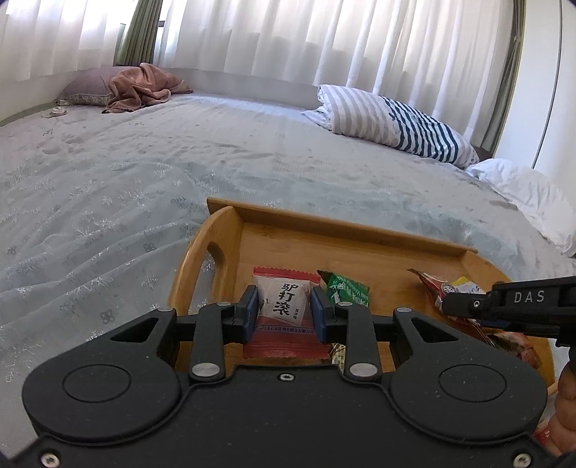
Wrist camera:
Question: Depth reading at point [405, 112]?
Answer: About 1166 mm

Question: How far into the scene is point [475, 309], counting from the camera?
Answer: About 149 mm

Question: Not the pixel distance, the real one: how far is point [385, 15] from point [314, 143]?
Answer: About 1156 mm

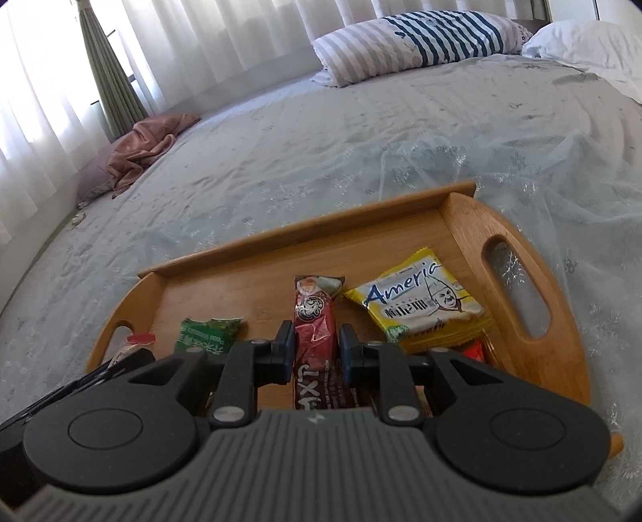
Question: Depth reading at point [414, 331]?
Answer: About 152 mm

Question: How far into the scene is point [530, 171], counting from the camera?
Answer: About 221 mm

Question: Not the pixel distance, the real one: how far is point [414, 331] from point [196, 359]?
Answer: About 114 mm

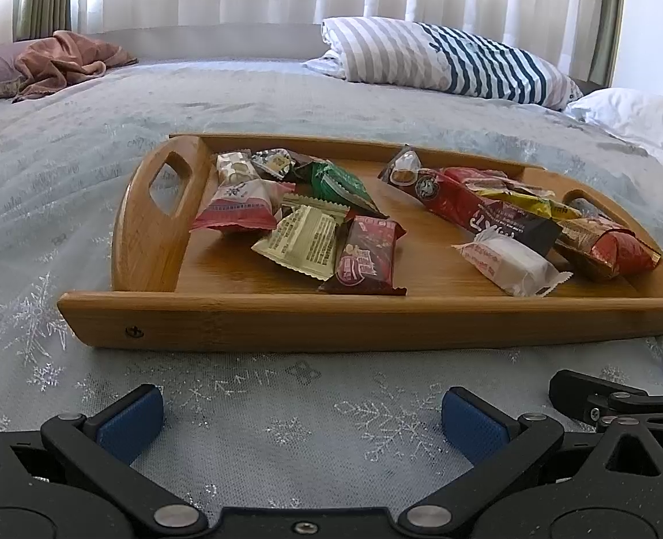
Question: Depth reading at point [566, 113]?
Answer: About 1219 mm

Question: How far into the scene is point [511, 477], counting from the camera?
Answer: About 68 mm

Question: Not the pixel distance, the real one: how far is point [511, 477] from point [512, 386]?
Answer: About 111 mm

